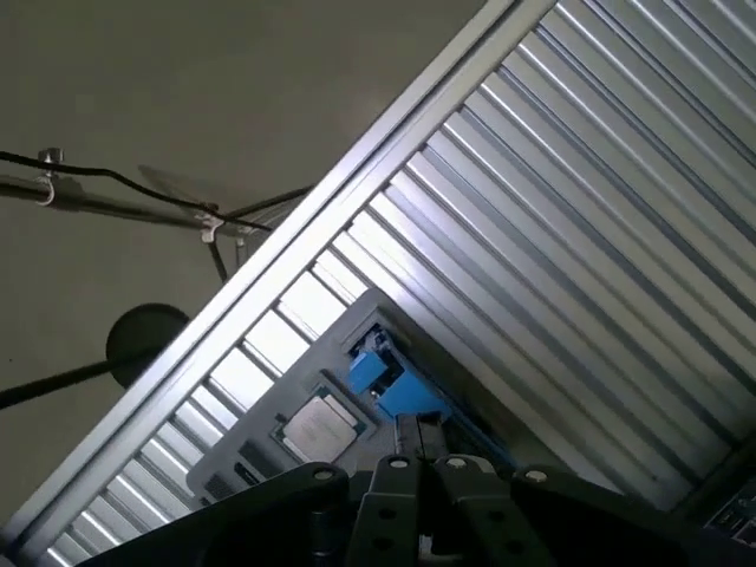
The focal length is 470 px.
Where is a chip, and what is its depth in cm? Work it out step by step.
Pixel: (320, 428)
Edge pixels: (299, 453), (344, 408)
Apparent size = √((344 − 299)² + (453 − 408)²) = 64 px
True size ≈ 4.5 cm
Distance = focal length × true size ÷ apparent size = 470 × 4.5 ÷ 64 = 33.0 cm
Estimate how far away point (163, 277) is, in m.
1.186
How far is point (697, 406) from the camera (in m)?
0.348
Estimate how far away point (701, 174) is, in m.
0.345
